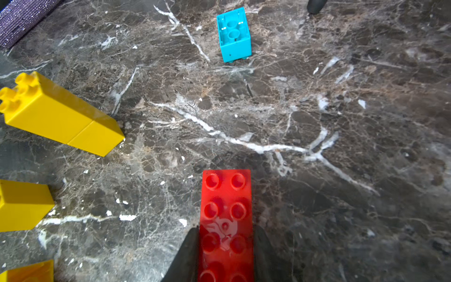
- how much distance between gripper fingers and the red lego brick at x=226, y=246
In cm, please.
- 0.9 cm
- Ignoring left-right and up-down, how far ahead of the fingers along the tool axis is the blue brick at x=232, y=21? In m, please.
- 0.151 m
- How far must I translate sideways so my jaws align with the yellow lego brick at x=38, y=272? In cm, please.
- left 16.5 cm
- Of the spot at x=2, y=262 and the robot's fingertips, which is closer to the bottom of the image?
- the spot at x=2, y=262
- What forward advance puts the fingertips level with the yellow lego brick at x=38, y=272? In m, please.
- 0.014 m
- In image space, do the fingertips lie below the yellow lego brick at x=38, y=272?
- no
